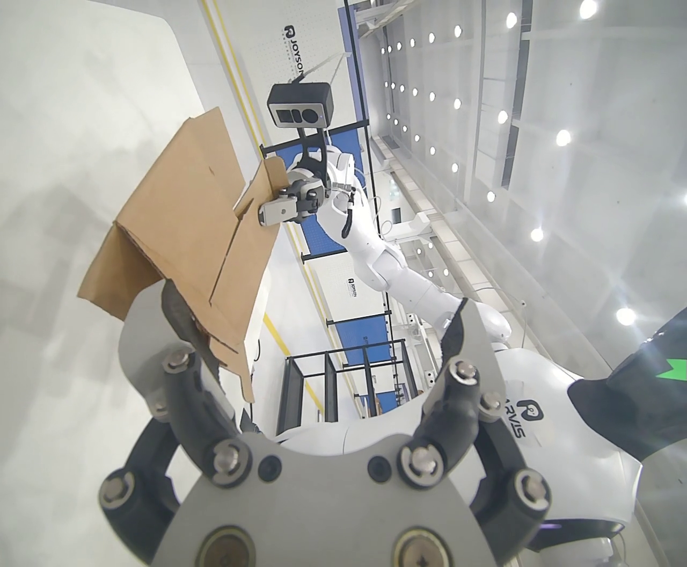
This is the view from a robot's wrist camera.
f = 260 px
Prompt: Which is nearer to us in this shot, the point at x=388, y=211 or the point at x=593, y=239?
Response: the point at x=593, y=239

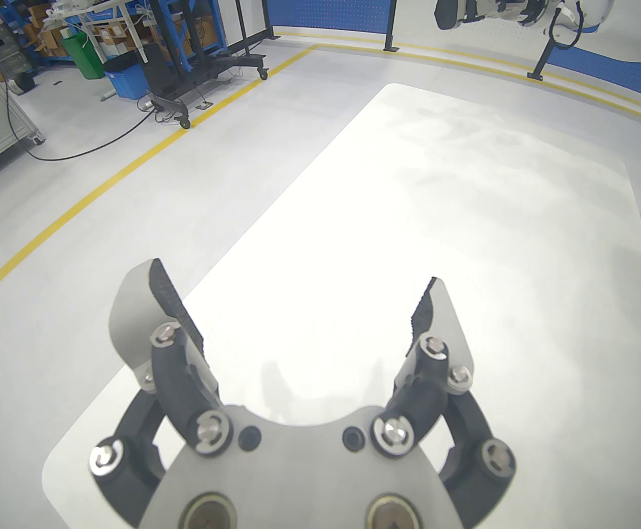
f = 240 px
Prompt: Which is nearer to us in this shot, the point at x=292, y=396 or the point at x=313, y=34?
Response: the point at x=292, y=396

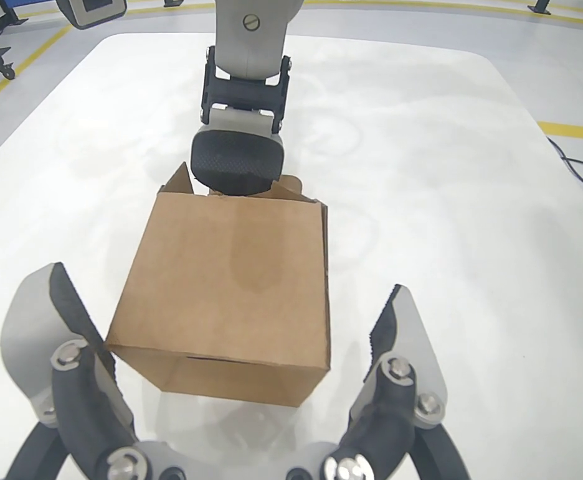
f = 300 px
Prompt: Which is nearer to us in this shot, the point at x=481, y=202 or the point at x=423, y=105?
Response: the point at x=481, y=202

